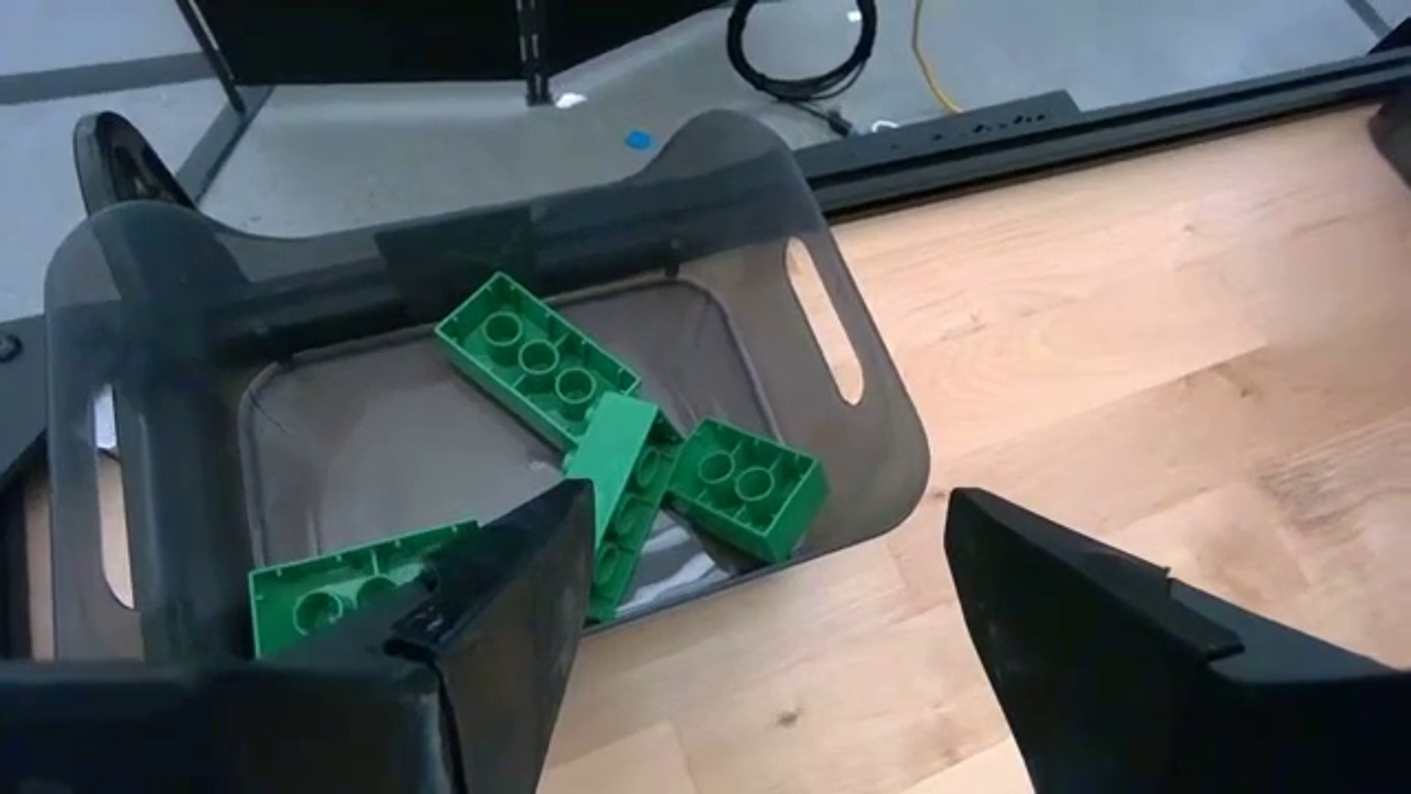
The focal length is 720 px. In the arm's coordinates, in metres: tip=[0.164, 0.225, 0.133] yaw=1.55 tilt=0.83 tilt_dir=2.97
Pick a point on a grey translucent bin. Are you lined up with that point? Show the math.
Grey translucent bin: pixel (311, 442)
Where the gripper would land if it went straight down: (675, 656)
Gap right in the picture ≈ -0.127 m
Gap up in the picture ≈ 0.065 m
Picture right, in the arm's axes = (cos(yaw), sin(yaw)) = (cos(1.55), sin(1.55)) = (0.021, 1.000)
Picture up, in the arm's axes = (-sin(yaw), cos(yaw)) = (-1.000, 0.021)
Move = gap right × picture right + gap up × picture up = -0.127 × (0.021, 1.000) + 0.065 × (-1.000, 0.021) = (-0.068, -0.126) m
Goal = tip + move = (0.164, 0.225) + (-0.068, -0.126) = (0.096, 0.099) m
Distance to move = √((-0.068)² + (-0.126)²) = 0.143 m
Lined up (within 0.02 m)? 0.143 ≥ 0.02, so no
